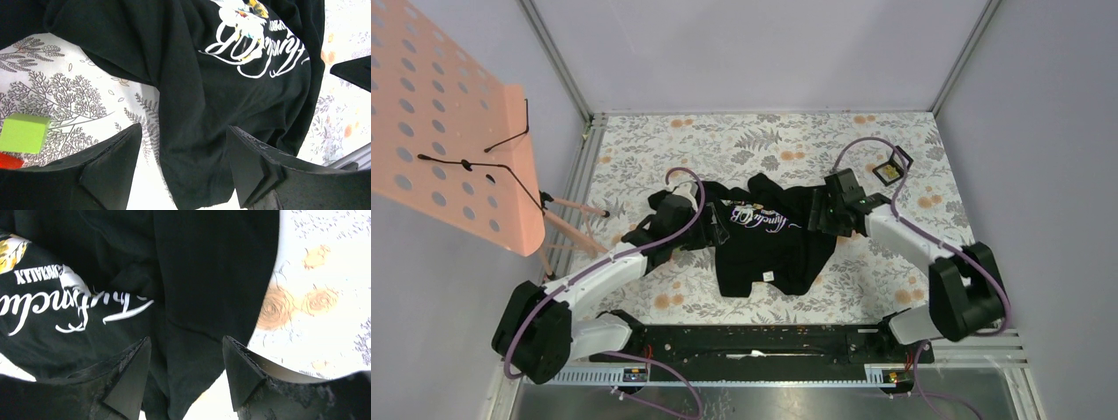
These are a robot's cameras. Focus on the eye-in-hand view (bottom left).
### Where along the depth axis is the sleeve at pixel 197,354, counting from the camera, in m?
About 0.203 metres.

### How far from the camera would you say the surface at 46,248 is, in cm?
About 18.7 centimetres from the camera.

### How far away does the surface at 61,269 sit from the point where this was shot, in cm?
16.3 centimetres.

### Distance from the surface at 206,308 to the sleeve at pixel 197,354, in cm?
Close to 5.3 centimetres.

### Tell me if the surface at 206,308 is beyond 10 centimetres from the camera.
Yep.

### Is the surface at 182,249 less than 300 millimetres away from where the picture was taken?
Yep.

